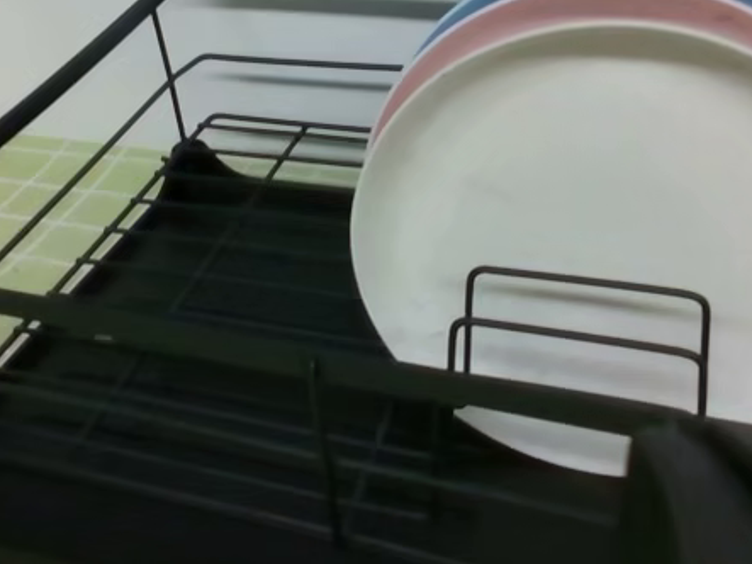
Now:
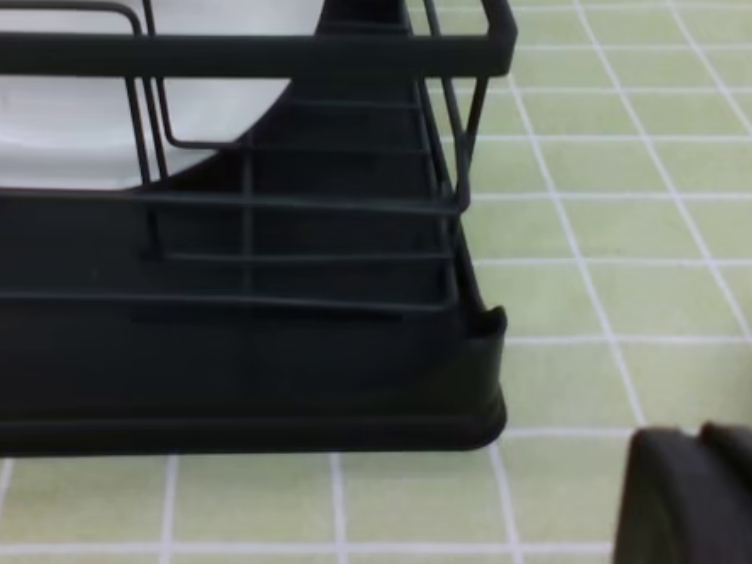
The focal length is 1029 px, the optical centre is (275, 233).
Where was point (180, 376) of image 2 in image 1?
out of view
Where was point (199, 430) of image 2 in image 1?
out of view
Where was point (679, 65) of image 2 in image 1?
out of view
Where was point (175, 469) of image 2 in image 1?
out of view
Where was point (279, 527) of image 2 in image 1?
out of view
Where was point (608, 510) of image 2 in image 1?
out of view
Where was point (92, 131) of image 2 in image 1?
hidden
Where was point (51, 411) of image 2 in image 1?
out of view
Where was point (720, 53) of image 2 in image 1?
out of view
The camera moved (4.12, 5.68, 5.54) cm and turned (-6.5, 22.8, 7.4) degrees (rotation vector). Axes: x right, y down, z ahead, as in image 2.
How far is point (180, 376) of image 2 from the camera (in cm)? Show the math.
Same point in image 1: out of view, so can't triangulate
Depth ~ 31.8 cm
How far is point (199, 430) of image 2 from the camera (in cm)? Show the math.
Same point in image 1: out of view, so can't triangulate
Depth ~ 30.7 cm
